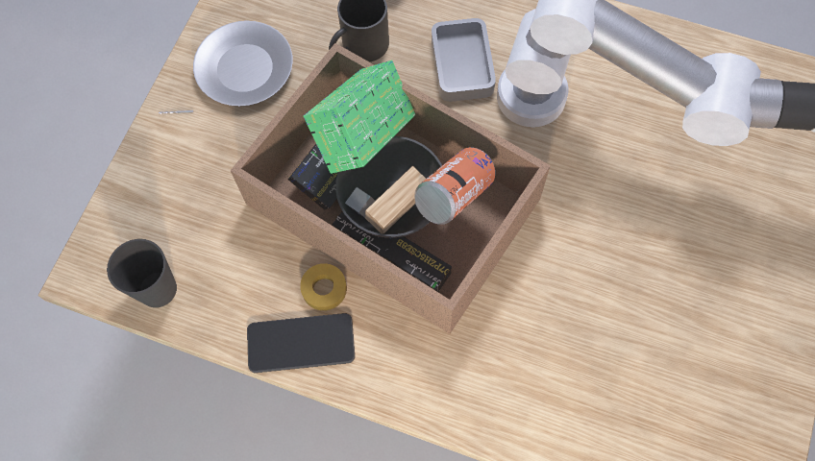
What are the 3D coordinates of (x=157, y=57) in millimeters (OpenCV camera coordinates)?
(-644, -446, 2219)

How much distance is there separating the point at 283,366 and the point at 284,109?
37.7cm

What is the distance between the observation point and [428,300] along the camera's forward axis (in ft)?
3.890

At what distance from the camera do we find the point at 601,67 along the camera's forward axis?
143.6cm

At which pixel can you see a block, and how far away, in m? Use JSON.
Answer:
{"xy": [394, 201], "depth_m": 1.229}

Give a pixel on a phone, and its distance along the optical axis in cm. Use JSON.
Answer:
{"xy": [300, 343], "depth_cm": 126.0}

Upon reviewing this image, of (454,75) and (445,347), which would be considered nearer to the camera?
(445,347)

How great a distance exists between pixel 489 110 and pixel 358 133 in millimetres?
308

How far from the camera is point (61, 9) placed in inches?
89.79

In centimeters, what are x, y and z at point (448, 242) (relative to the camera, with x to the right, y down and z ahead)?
(6.2, 1.8, 132.1)

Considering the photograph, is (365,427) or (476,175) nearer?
(476,175)

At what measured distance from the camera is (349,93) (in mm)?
1192

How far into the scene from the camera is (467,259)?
4.297 ft

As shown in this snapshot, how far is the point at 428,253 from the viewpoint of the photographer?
1.277 metres

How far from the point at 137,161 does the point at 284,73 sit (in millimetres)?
276

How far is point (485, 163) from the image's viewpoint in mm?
1228

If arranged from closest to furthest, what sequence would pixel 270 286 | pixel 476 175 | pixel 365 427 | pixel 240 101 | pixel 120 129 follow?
pixel 476 175 → pixel 270 286 → pixel 240 101 → pixel 365 427 → pixel 120 129

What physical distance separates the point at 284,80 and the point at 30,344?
973mm

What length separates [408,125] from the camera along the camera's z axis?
1381 mm
